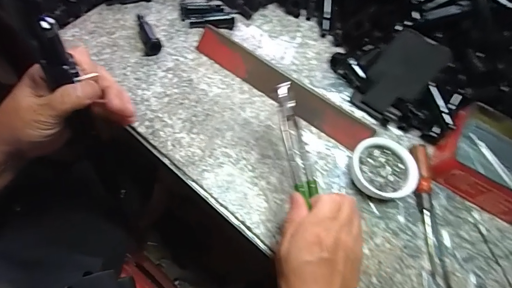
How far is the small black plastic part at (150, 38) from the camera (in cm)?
43.6
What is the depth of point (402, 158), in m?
0.365
